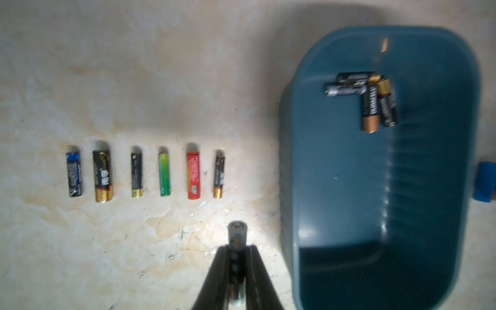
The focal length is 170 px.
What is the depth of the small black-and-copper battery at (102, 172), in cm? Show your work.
Actual span ≈ 4.8 cm
Endpoints: (101, 150), (104, 202)
Span in the image = √((104 - 101)² + (202 - 150)²) = 52 px
Depth = focal length · actual span / span in the image = 170 · 4.8 / 52 = 15.7 cm
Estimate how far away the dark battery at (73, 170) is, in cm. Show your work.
Actual span ≈ 4.1 cm
Endpoints: (72, 152), (76, 196)
Span in the image = √((76 - 72)² + (196 - 152)²) = 44 px
Depth = focal length · actual span / span in the image = 170 · 4.1 / 44 = 15.8 cm
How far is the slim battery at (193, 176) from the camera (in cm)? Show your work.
Actual span ≈ 4.6 cm
Endpoints: (192, 152), (194, 199)
Span in the image = √((194 - 192)² + (199 - 152)²) = 47 px
Depth = focal length · actual span / span in the image = 170 · 4.6 / 47 = 16.6 cm
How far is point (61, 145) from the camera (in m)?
0.174
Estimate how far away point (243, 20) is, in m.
0.180
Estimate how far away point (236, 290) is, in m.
0.085
